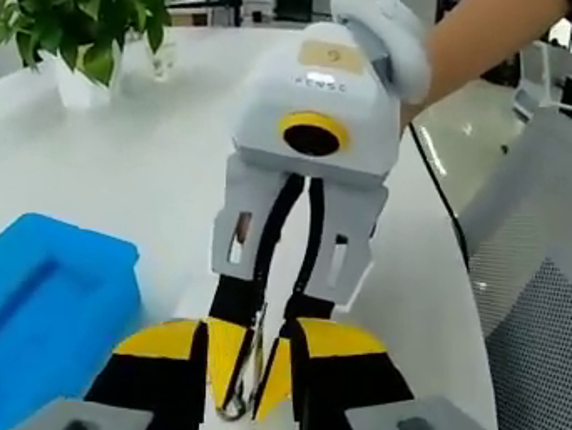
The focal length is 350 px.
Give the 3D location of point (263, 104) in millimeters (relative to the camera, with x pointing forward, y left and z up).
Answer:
(127, 8, 41)

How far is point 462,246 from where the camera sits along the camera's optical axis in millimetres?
335

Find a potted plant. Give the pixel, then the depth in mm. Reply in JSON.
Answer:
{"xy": [82, 10], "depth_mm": 419}

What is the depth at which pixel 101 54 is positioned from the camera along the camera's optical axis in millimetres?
472

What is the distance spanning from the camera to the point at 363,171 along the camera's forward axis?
0.508 feet

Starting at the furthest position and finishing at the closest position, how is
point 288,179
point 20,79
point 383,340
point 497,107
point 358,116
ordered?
point 497,107 → point 20,79 → point 383,340 → point 288,179 → point 358,116

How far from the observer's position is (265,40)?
120.9cm

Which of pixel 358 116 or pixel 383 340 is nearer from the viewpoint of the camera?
pixel 358 116

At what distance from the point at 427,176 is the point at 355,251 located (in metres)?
0.32

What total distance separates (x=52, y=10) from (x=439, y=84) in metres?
0.56

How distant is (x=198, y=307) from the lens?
259 millimetres

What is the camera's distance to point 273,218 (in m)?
0.18

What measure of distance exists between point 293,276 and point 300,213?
0.300ft

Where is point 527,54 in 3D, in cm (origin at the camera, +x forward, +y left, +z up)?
(183.6, -171.9, 100.4)

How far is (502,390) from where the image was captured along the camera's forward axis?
0.23 metres

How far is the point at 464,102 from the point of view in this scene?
11.396 feet

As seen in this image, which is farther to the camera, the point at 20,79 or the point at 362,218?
the point at 20,79

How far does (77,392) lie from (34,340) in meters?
0.06
